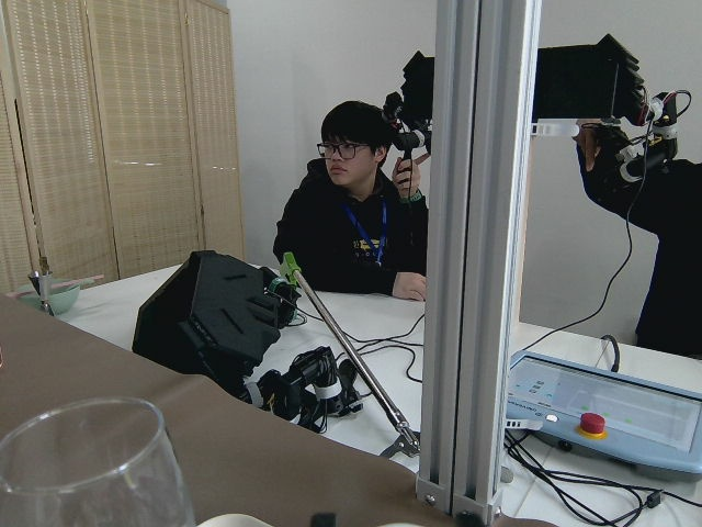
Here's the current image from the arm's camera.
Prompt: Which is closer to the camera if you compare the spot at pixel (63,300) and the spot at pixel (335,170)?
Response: spot at pixel (63,300)

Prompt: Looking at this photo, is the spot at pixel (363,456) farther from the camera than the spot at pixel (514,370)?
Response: no

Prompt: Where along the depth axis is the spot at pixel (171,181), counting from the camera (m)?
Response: 2.15

